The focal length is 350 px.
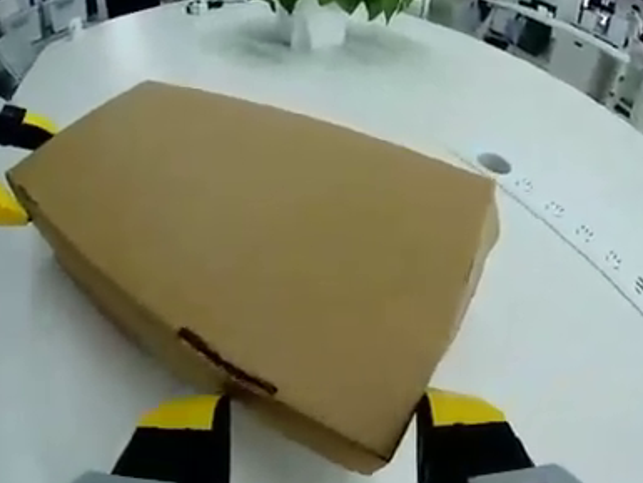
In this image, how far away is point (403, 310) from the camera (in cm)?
11.8

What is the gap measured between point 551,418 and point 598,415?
0.045 metres

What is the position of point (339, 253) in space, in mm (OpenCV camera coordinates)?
(7, 4, 135)

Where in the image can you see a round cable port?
[495,161]

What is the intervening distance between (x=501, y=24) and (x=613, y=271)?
447.8 centimetres

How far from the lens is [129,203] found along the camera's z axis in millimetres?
155

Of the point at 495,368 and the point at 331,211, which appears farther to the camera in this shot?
the point at 495,368

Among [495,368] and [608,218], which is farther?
[608,218]

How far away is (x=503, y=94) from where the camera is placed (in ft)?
1.681

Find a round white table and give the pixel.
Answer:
(620, 381)

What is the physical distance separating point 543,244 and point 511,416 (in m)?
0.166

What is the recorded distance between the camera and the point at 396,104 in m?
0.441

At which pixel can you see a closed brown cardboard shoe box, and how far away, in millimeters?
[261, 239], 140 millimeters

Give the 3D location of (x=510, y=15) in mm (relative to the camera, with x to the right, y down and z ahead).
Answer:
(2282, -2729, 3163)

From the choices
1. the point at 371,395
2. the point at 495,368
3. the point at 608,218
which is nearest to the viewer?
the point at 371,395

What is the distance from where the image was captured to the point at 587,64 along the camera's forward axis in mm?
1884

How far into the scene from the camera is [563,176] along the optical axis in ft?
1.156

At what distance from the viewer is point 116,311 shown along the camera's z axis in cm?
15.6

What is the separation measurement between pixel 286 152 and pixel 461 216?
3.70 inches

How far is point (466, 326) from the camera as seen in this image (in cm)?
21.8
